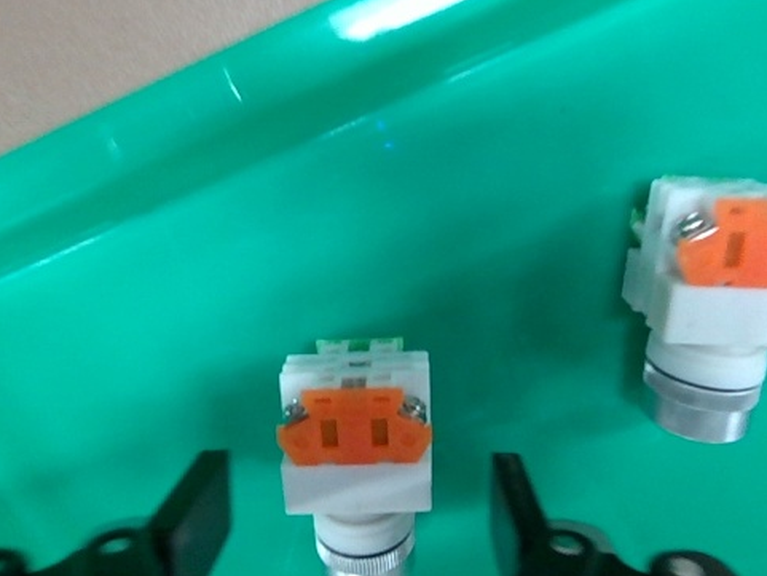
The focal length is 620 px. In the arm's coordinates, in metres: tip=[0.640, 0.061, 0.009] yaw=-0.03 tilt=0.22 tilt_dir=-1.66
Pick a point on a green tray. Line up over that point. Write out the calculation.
Green tray: at (420, 160)
Where the gripper would land: (360, 480)
Gap right in the picture ≈ 0.018 m
Gap up in the picture ≈ 0.083 m
Picture right, in the arm's axes = (cos(yaw), sin(yaw)) = (cos(-0.03), sin(-0.03)) = (1.000, -0.030)
Picture up, in the arm's axes = (-sin(yaw), cos(yaw)) = (0.030, 1.000)
Move = gap right × picture right + gap up × picture up = 0.018 × (1.000, -0.030) + 0.083 × (0.030, 1.000) = (0.020, 0.082) m
New position = tip + move = (0.640, 0.061) + (0.020, 0.082) = (0.660, 0.143) m
Distance to move = √(0.020² + 0.082²) = 0.084 m
Lined up before moving (within 0.02 m)? 0.084 ≥ 0.02, so no
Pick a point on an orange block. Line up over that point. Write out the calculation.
Orange block: at (764, 243)
Where the gripper would land: (360, 480)
Gap right in the picture ≈ 0.091 m
Gap up in the picture ≈ 0.068 m
Picture right, in the arm's axes = (cos(yaw), sin(yaw)) = (cos(-0.03), sin(-0.03)) = (1.000, -0.030)
Picture up, in the arm's axes = (-sin(yaw), cos(yaw)) = (0.030, 1.000)
Move = gap right × picture right + gap up × picture up = 0.091 × (1.000, -0.030) + 0.068 × (0.030, 1.000) = (0.093, 0.065) m
New position = tip + move = (0.640, 0.061) + (0.093, 0.065) = (0.733, 0.126) m
Distance to move = √(0.093² + 0.065²) = 0.113 m
Lined up before moving (within 0.02 m)? 0.113 ≥ 0.02, so no
